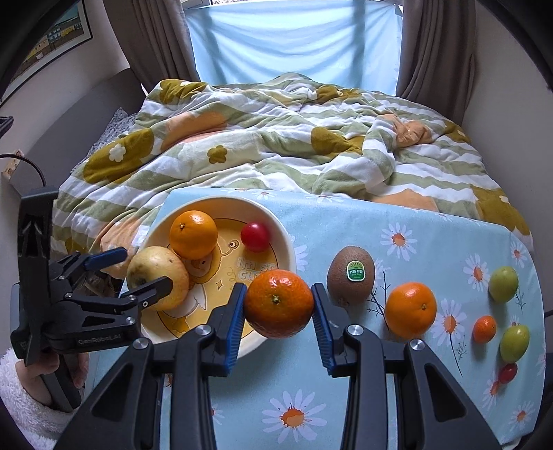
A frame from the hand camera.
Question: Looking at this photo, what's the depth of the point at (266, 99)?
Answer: About 0.72 m.

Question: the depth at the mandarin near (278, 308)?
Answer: About 0.10 m.

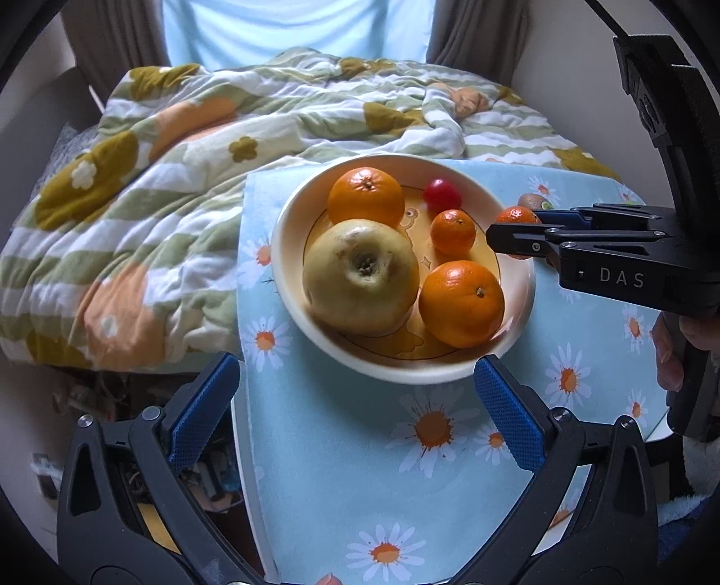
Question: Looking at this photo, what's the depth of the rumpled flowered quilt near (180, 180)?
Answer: About 0.48 m.

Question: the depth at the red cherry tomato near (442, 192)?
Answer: About 0.23 m.

